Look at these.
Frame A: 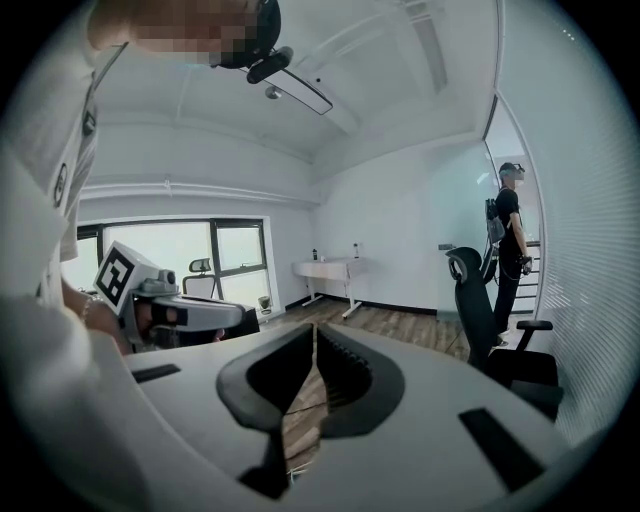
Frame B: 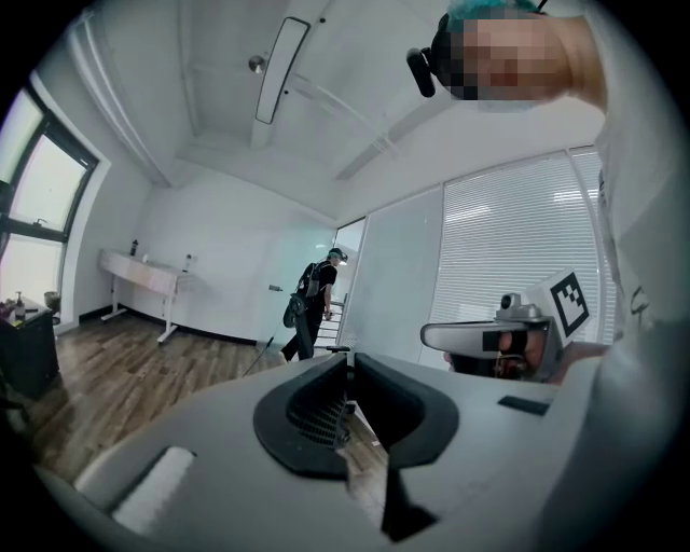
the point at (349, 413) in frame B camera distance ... 138 centimeters
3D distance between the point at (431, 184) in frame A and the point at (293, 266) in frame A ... 262 centimeters
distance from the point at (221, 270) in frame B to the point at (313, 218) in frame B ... 171 centimeters
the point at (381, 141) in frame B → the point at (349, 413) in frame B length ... 348 centimeters
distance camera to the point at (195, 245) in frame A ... 195 centimeters
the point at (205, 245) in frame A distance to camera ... 206 centimeters
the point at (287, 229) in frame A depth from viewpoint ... 285 centimeters
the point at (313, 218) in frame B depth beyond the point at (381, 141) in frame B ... 78 centimeters
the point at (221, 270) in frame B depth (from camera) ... 206 centimeters
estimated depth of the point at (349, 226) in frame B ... 270 centimeters
